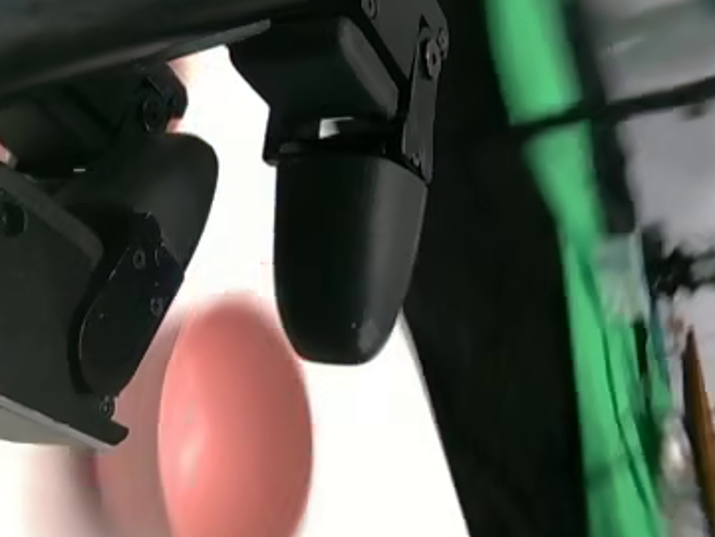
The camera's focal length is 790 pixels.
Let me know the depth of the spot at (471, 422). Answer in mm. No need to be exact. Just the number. 1069
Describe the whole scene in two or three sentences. Black mechanical fingers with visible screws reach in from the top and left, above a white surface. A blurred, rounded pink object that looks like a bowl sits below them. To the right are a wide dark area, a bright green strip and a blurry, cluttered background.
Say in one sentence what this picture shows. It shows a close view of a black robotic hand over a white surface with a blurred pink bowl-like object on it.
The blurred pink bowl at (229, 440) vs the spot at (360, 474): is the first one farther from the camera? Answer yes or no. No.
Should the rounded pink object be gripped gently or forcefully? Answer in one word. Gently
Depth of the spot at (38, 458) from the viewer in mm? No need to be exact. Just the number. 303
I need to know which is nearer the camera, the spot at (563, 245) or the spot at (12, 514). spot at (12, 514)
